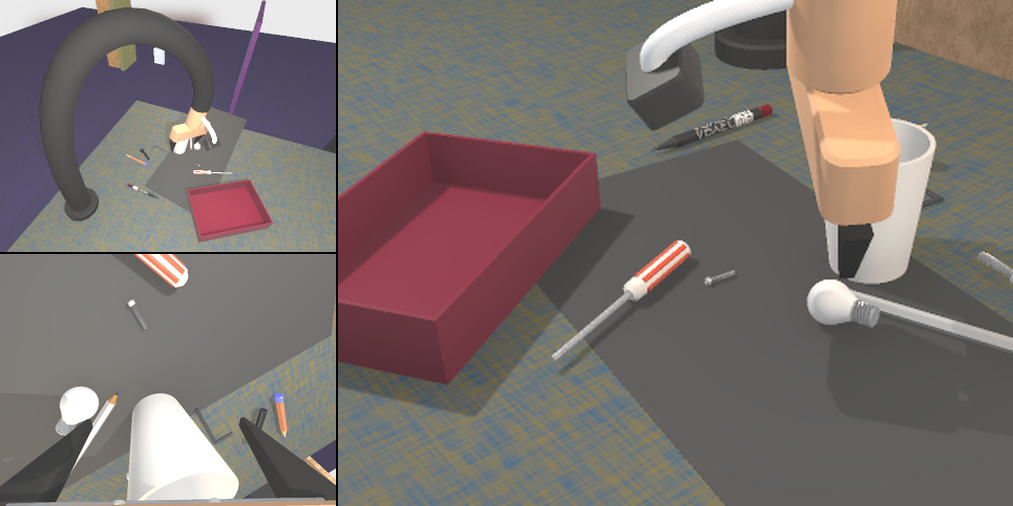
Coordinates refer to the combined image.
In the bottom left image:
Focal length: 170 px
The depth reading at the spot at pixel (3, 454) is 13.9 cm.
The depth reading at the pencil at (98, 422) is 14.0 cm.
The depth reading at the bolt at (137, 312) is 11.0 cm.
